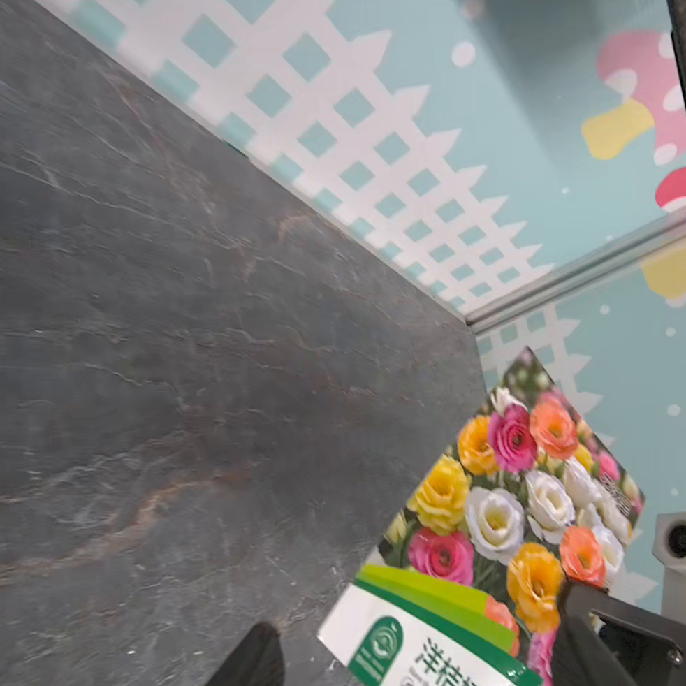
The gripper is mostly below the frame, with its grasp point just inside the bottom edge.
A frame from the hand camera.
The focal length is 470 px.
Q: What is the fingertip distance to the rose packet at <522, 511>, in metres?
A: 0.164 m.
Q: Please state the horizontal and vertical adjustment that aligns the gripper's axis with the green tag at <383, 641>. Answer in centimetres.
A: Left: 1.3 cm / down: 9.4 cm.
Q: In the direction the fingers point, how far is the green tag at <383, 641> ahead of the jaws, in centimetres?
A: 7.1 cm.
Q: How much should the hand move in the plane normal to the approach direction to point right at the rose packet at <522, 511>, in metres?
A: Right: 0.058 m / down: 0.079 m.
